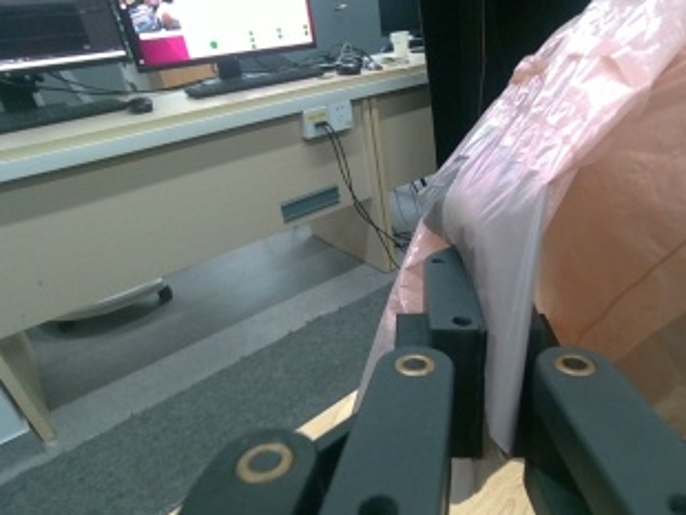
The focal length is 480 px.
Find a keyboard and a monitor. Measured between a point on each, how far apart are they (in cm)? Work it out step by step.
Keyboard: at (209, 89), depth: about 144.8 cm
Monitor: at (184, 29), depth: about 146.7 cm
Offset in the image plane: about 21.0 cm
Depth offset = 146.7 - 144.8 = 1.9 cm
Distance = sqrt(offset in the image plane^2 + depth offset^2) = sqrt(21.0^2 + 1.9^2) = 21.1 cm
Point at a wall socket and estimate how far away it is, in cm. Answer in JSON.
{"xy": [333, 113], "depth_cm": 147.1}
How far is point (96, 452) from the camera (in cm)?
119.7
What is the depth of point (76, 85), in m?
1.502
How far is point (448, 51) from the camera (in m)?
1.386
